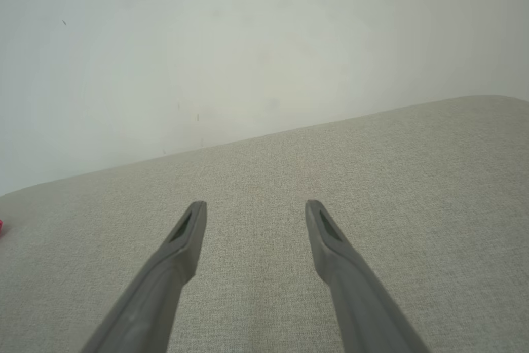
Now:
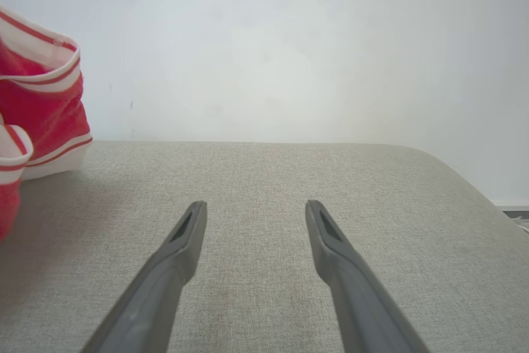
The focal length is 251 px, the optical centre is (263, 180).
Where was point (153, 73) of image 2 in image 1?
[213, 83]
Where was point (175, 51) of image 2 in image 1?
[228, 58]
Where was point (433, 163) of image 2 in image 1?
[520, 105]
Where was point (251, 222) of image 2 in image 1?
[336, 193]
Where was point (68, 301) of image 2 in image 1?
[201, 273]
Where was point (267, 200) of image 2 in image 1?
[345, 172]
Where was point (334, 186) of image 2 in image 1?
[411, 148]
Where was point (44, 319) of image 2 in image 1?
[187, 287]
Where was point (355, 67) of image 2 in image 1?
[408, 24]
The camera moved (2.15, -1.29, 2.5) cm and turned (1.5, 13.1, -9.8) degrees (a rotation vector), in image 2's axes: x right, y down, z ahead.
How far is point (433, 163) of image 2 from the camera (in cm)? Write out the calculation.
Match in image 1: (520, 105)
Lens distortion: too large to triangulate
Depth: about 38.9 cm
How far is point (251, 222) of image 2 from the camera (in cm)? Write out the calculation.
Match in image 1: (336, 193)
Lens distortion: small
With the camera's turn undone = (336, 193) rotated by (-1.5, -13.1, 9.8) degrees = (273, 206)
Parallax in x = 273 - 251 = 22 px
Pixels from centre = 273 - 263 = 10 px
Depth = (focal length * move right - pixels from centre * move ahead) / parallax = (251 * 2.15 - 10 * 2.5) / 22 = (539.65 - 25) / 22 = 514.65 / 22 = 23.4 cm
